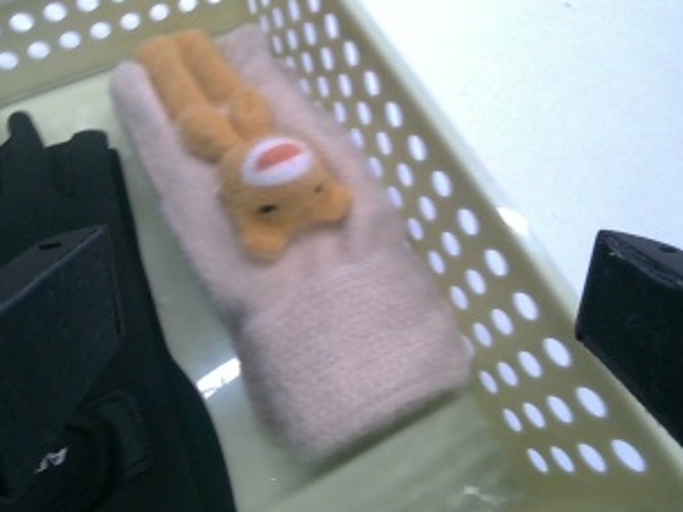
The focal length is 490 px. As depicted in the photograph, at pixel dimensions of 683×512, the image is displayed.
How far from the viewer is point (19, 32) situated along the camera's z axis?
0.213m

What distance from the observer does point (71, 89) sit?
0.776ft

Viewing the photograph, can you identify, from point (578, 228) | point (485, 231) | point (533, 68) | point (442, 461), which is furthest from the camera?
point (533, 68)

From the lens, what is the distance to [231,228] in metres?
0.174

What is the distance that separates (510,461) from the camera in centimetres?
18.4

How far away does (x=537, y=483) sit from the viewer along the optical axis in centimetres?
17.3

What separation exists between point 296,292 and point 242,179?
0.042 metres

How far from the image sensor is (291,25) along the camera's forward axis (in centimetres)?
21.2

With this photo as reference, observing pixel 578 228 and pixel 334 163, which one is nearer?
pixel 334 163

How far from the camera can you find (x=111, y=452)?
15.7 cm

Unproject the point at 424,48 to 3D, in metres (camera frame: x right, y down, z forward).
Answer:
(0.045, -0.114, 0.271)

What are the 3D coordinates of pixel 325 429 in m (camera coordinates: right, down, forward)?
(-0.005, 0.055, 0.154)

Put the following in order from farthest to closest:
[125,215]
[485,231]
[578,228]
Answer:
[578,228]
[125,215]
[485,231]

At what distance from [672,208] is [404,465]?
0.604 ft

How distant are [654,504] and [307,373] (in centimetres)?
10.0

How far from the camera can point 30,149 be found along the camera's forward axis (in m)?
0.192

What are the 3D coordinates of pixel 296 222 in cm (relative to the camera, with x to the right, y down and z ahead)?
(-1.6, -1.2, 16.9)

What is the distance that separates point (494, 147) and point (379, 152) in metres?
0.090

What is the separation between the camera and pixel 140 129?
200 mm

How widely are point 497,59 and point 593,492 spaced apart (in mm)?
218

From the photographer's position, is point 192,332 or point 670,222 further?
point 670,222

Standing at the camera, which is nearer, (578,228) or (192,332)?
(192,332)

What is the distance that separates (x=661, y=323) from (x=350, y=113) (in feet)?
0.465
